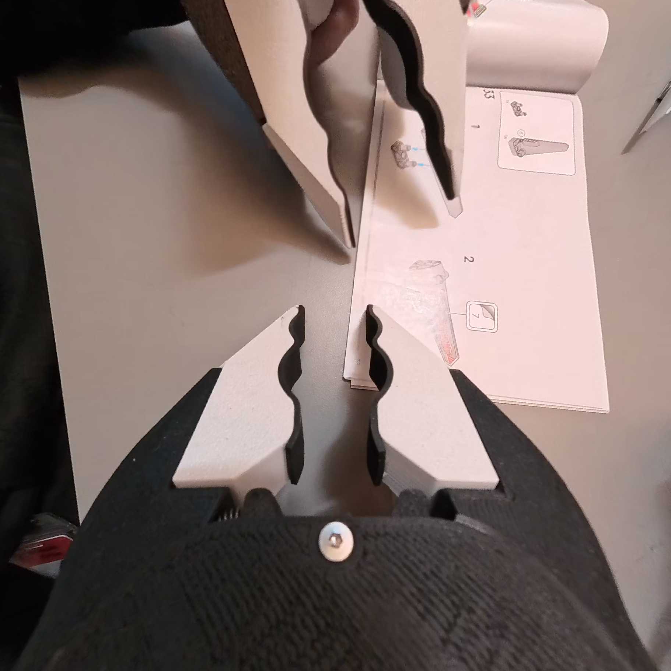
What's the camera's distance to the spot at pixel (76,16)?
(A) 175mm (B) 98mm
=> A
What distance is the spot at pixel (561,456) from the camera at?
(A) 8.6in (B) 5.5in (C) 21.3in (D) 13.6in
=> B
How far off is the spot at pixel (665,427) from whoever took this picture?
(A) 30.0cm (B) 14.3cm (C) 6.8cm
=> B
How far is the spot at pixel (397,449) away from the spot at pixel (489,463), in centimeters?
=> 2.0cm
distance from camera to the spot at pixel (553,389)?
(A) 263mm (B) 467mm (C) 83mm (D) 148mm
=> D
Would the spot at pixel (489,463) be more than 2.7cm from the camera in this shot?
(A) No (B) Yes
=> B
